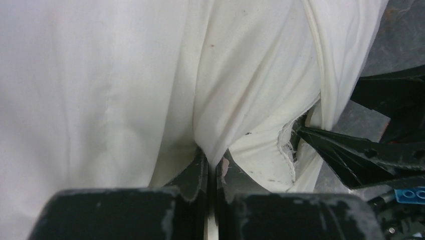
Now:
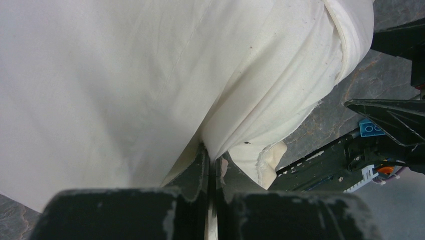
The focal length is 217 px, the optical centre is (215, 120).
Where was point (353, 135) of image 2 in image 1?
[385, 198]
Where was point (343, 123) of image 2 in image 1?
hidden
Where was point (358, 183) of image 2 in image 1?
out of view
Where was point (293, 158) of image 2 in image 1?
hidden
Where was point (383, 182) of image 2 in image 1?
out of view
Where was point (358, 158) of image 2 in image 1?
[392, 230]
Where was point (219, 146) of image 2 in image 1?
moved
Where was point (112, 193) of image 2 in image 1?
on the gripper
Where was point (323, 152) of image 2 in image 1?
hidden
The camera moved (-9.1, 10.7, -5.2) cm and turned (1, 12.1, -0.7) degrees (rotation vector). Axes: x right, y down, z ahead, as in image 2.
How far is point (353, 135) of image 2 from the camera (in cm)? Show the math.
Same point in image 1: (385, 198)
Lens distortion: small
With the camera's turn undone = (385, 198) rotated by (-1, -12.1, 0.7) degrees = (321, 194)
Parallax in y = 194 − 135 = 59 px
Pixels from centre = 194 − 120 = 74 px
Depth = (focal length × move down − pixels from centre × move ahead) ÷ parallax = (217 × 10.7 − 74 × (-5.2)) ÷ 59 = (2321.9 − (-384.8)) ÷ 59 = 2706.7 ÷ 59 = 45.9 cm
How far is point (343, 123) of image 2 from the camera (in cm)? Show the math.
Same point in image 1: hidden, so can't triangulate
Depth by eye ≈ 43.6 cm
